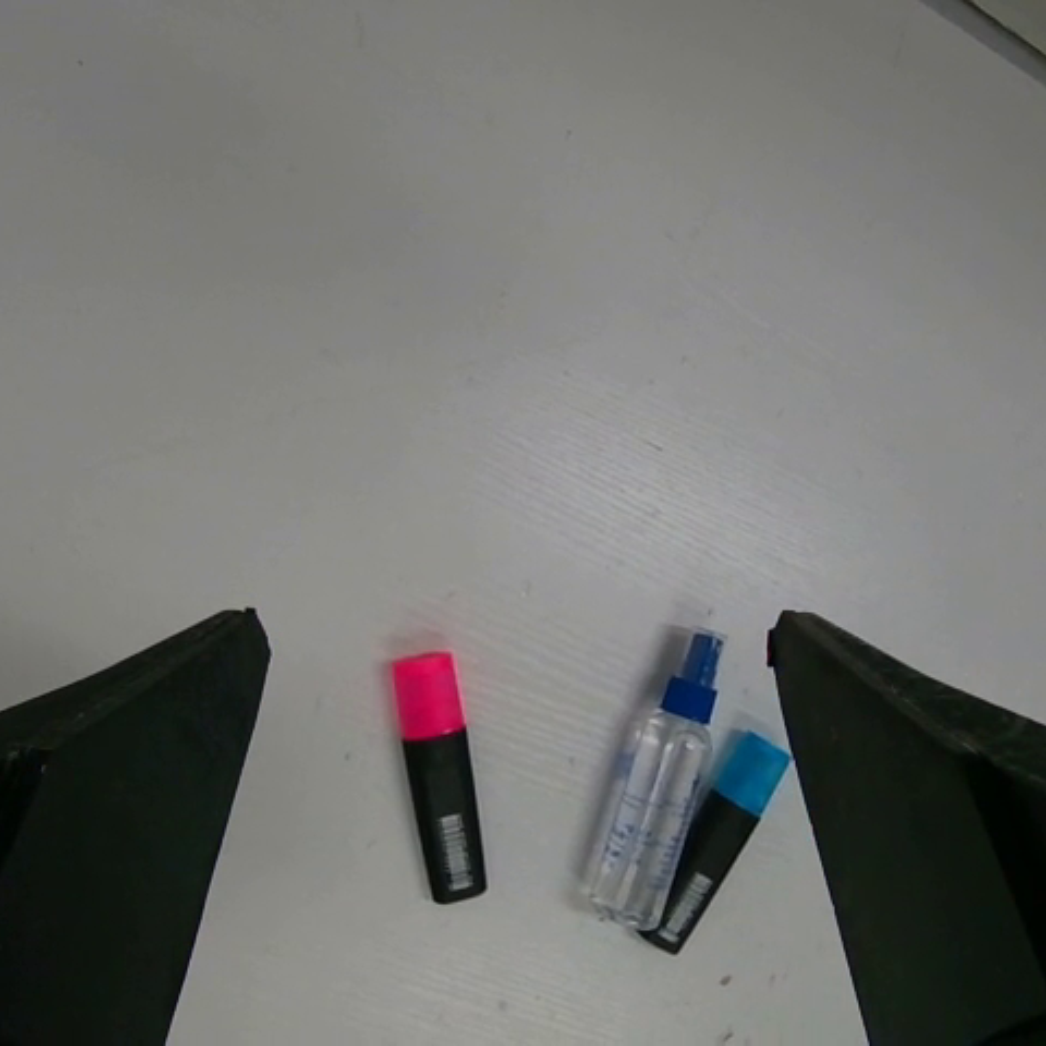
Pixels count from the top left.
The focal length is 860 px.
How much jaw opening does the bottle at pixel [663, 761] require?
A gripper closing on the bottle at pixel [663, 761] needs an opening of about 37 mm.

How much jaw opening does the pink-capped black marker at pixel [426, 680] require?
A gripper closing on the pink-capped black marker at pixel [426, 680] needs an opening of about 25 mm.

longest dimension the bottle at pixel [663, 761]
Along its longest axis, the bottle at pixel [663, 761] measures 130 mm.

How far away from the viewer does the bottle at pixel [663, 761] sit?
Along the camera's viewing axis, the bottle at pixel [663, 761] is 371 mm out.

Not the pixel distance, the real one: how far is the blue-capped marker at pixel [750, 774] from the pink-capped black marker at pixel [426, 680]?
distance from the blue-capped marker at pixel [750, 774] to the pink-capped black marker at pixel [426, 680] is roughly 156 mm

